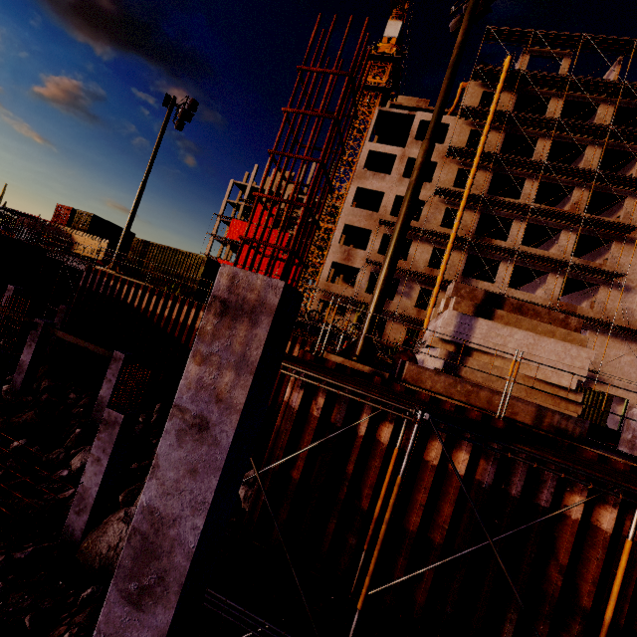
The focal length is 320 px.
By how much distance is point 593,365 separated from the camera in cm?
2634

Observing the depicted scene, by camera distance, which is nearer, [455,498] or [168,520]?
[168,520]

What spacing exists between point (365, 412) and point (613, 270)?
31.8 meters

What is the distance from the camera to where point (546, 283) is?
27.8m

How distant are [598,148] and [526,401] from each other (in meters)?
33.4

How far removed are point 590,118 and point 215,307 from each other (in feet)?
142

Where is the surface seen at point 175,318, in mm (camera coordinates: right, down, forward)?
(-7581, 26, 16906)

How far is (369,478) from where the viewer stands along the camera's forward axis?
21.3 ft

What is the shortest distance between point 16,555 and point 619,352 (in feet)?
122

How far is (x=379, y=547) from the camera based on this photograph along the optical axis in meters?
4.77

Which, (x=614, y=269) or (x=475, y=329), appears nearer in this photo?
(x=475, y=329)

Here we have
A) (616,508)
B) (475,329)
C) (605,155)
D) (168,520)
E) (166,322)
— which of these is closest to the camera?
(168,520)

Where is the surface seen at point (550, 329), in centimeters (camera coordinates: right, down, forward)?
(705, 35, 966)

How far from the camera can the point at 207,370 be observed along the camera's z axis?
8.64 feet

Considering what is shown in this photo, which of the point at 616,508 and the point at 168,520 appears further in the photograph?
the point at 616,508

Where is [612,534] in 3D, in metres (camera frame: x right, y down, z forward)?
(5.16, 3.80, 5.59)

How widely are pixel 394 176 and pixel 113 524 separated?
108 ft

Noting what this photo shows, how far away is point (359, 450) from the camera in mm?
6582

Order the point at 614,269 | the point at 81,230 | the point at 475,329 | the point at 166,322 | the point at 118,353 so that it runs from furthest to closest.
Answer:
1. the point at 81,230
2. the point at 614,269
3. the point at 166,322
4. the point at 118,353
5. the point at 475,329

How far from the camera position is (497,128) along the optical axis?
3003 cm

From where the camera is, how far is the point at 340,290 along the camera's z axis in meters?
31.4

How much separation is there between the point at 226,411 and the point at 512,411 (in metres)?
7.16

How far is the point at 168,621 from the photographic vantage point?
97.3 inches
